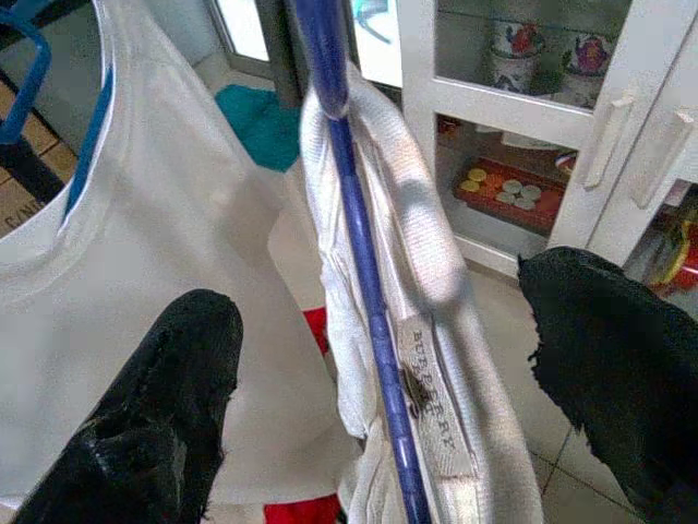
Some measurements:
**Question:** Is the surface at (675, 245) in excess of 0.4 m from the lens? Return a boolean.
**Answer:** True

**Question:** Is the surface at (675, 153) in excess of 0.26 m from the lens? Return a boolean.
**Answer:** True

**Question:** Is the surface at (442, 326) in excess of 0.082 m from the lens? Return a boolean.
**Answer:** True

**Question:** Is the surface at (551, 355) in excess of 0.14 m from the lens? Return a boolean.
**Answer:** False

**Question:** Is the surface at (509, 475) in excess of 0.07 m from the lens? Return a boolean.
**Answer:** True

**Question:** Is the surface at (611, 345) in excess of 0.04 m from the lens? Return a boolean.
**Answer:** True

